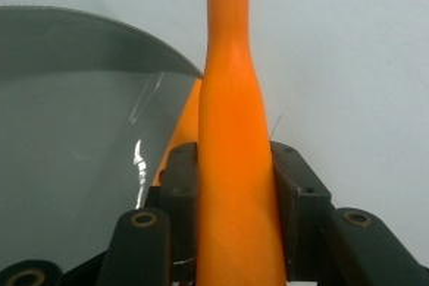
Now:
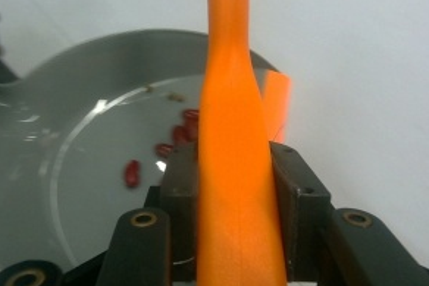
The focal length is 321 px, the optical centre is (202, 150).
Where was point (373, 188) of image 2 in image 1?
hidden
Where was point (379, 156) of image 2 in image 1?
hidden
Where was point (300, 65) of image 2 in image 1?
hidden
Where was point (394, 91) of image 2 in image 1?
[328, 123]
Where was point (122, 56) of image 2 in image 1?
[18, 36]
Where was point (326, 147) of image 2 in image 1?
hidden
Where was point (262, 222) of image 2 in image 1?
moved
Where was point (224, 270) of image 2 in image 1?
moved
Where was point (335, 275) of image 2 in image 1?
on the gripper
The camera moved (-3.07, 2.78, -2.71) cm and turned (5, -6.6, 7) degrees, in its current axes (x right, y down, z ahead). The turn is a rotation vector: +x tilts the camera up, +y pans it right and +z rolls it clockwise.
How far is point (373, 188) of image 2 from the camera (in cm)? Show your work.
Match in image 1: hidden, so can't triangulate
Depth by eye ≈ 16.9 cm
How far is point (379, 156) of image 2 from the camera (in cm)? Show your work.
Match in image 1: hidden, so can't triangulate
Depth by eye ≈ 17.9 cm
